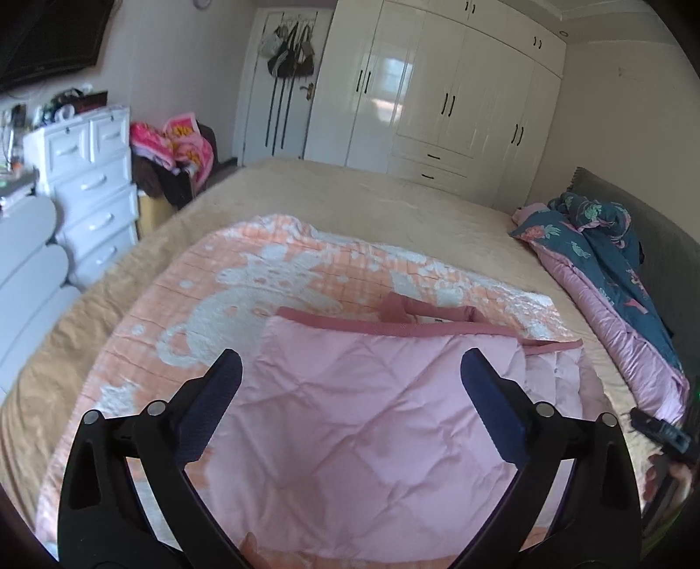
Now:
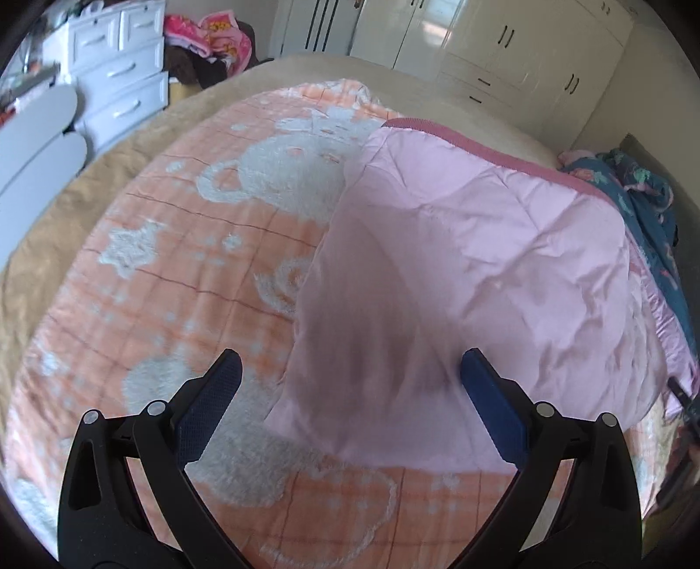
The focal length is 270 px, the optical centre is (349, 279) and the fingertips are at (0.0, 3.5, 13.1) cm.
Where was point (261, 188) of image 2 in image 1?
[204, 353]
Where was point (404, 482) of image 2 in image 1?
[317, 562]
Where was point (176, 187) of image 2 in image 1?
[142, 352]
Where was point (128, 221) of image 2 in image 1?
[112, 378]
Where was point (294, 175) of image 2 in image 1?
[230, 337]
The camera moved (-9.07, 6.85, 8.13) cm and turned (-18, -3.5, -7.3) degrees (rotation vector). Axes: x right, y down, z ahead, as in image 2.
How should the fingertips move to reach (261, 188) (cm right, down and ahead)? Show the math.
Match in image 1: (204, 353)
Lens distortion: too large to triangulate
Depth ≈ 27.0 cm
Right of the camera ≈ -9.6 cm
Down from the camera ≈ -9.8 cm
Offset = (right, down, depth) - fingertips = (-9.6, -9.8, 27.0) - (0.0, 3.5, 13.1) = (-9.6, -13.3, 13.9) cm
Between the fingers? no
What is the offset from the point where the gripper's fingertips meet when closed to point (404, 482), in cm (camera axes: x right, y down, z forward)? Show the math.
Match in image 1: (317, 562)
Lens distortion: too large to triangulate
Depth ≈ 14.7 cm
Right of the camera ≈ 3.8 cm
Down from the camera ≈ 14.3 cm
Offset = (right, down, depth) - fingertips = (3.8, 14.3, 14.7) - (0.0, 3.5, 13.1) = (3.8, 10.8, 1.6) cm
Between the fingers? no
